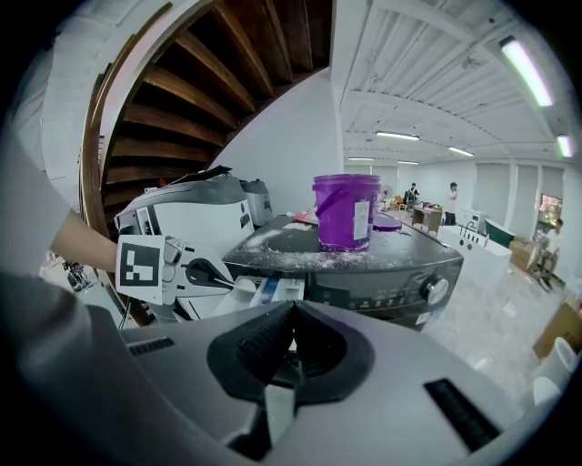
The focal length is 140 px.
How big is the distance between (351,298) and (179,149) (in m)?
1.785

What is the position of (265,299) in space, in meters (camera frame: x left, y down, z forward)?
(0.058, 0.129, 0.249)

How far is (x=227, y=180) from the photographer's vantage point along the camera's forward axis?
0.560 m

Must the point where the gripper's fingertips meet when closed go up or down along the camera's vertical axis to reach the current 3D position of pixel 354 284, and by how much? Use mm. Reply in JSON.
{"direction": "down", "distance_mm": 41}

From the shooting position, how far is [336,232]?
30.4 cm

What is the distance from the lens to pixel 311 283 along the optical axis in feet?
0.818

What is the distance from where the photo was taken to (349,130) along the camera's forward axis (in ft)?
10.224

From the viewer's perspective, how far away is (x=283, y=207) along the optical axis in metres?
1.686

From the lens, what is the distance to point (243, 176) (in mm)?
1560

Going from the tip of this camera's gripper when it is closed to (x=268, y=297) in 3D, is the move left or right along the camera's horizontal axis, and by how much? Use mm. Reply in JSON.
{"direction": "left", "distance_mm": 45}

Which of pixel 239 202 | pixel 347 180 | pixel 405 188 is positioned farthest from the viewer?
pixel 405 188

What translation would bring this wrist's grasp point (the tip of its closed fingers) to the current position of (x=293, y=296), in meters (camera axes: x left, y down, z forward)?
(-0.004, 0.073, 0.155)

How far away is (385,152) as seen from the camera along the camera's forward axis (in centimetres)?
413.4

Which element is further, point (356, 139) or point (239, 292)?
point (356, 139)

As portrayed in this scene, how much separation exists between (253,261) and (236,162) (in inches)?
65.16

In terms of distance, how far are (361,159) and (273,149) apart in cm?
461.4

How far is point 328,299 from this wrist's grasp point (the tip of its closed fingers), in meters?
0.178

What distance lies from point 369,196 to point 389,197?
6.237 meters

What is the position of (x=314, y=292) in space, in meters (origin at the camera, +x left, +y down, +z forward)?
(-0.038, 0.115, 0.252)

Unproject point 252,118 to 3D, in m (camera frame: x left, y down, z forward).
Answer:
(0.491, -1.326, 1.275)

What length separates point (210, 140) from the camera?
1174 millimetres

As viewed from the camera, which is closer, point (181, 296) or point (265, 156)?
point (181, 296)

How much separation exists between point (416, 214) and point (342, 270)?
16.119ft

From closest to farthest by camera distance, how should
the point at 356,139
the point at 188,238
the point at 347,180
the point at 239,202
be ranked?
the point at 347,180 < the point at 188,238 < the point at 239,202 < the point at 356,139

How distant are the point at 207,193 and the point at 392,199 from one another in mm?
6518

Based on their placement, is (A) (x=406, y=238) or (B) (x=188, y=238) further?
(B) (x=188, y=238)

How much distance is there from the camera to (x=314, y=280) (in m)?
0.246
